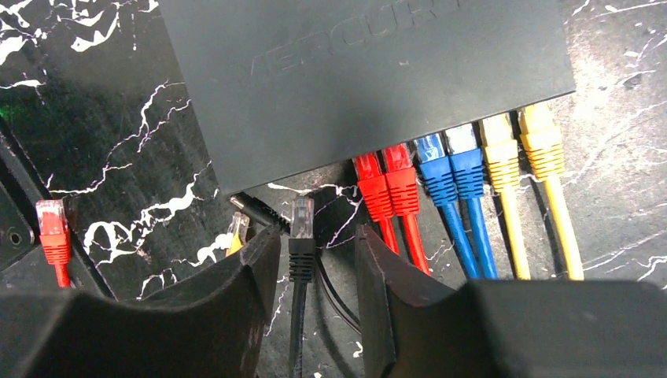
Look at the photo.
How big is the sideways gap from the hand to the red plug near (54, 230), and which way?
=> 6.5 in left
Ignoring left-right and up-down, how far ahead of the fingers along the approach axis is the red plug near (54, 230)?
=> 1.5 in
